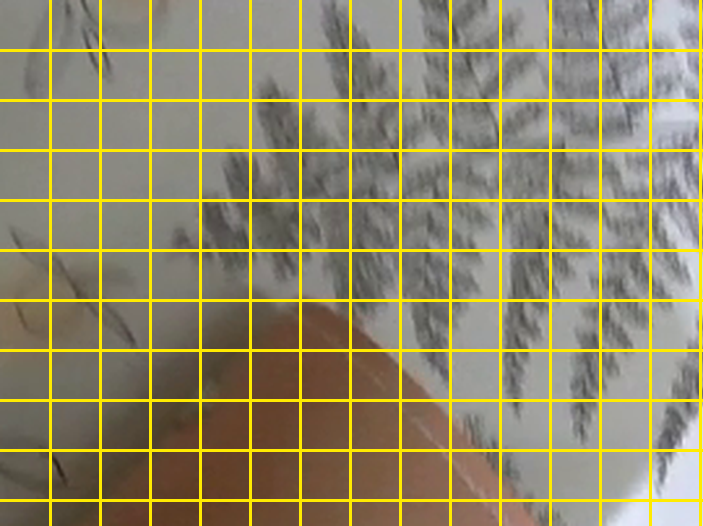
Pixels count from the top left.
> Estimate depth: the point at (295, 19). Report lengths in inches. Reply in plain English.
It's 4.6 inches away.
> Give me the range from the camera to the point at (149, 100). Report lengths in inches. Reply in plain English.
Maybe 4.3 inches.
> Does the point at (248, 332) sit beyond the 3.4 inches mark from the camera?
yes
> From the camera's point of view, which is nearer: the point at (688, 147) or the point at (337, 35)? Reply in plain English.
The nearer one is the point at (337, 35).
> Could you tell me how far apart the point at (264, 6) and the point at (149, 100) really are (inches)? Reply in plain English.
Looks like 0.7 inches.
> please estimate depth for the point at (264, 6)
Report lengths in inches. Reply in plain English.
About 4.5 inches from the camera.
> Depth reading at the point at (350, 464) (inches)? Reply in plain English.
Estimated at 4.0 inches.
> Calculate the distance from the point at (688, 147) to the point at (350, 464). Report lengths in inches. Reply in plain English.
The distance is about 3.0 inches.
